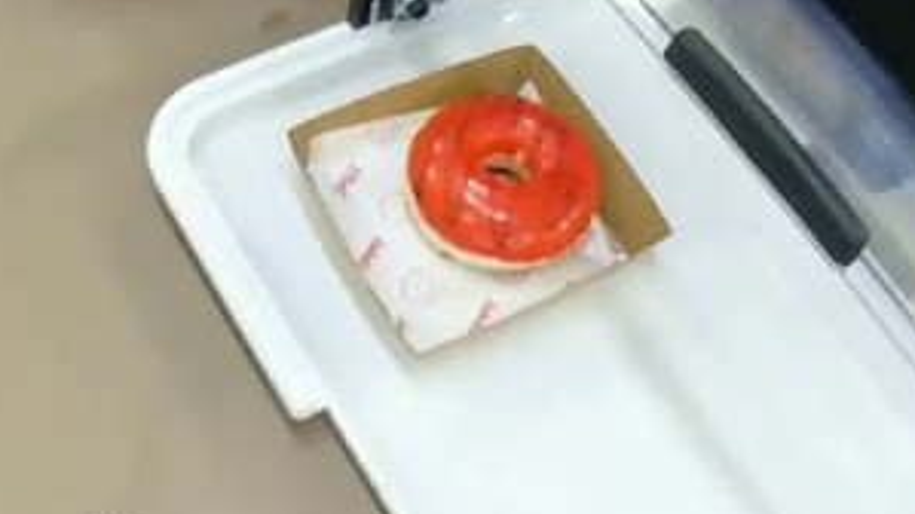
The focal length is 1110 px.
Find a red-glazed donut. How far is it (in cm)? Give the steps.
Pixel: (503, 178)
Opposite edges: (408, 182), (598, 182)
Size in the image = 598 - 408 = 190 px
Actual size ≈ 9.0 cm
Depth = focal length * actual size / size in the image = 1110 * 9.0 / 190 = 52.6 cm
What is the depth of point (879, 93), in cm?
38.1
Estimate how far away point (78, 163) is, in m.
0.537
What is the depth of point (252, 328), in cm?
47.5
